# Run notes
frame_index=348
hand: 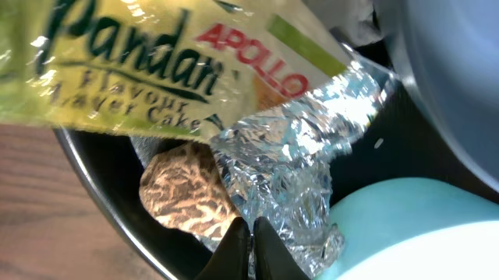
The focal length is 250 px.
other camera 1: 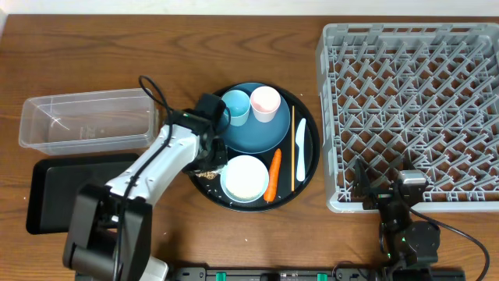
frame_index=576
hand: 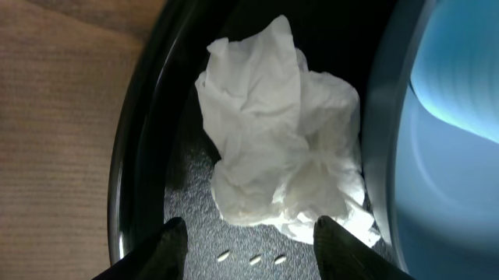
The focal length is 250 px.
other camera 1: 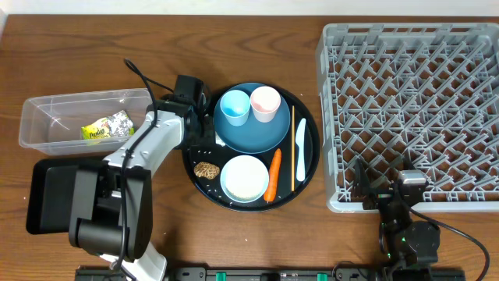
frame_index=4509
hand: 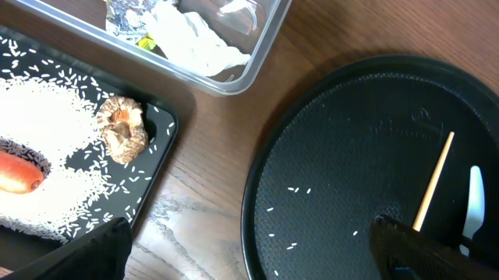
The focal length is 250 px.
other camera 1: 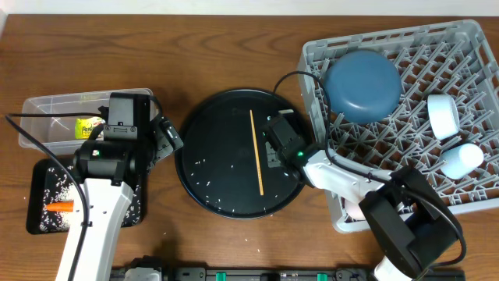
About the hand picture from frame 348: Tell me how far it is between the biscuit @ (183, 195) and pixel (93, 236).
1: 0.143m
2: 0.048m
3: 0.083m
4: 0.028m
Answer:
3
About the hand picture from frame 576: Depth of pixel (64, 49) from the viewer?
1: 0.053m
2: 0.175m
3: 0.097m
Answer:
3
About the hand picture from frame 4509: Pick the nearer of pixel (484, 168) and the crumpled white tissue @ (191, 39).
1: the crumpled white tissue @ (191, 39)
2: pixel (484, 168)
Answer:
1
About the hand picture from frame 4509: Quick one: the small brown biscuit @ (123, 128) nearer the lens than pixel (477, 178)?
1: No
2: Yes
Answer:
2
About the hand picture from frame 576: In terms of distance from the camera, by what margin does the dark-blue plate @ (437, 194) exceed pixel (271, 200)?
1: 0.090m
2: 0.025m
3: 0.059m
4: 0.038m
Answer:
4
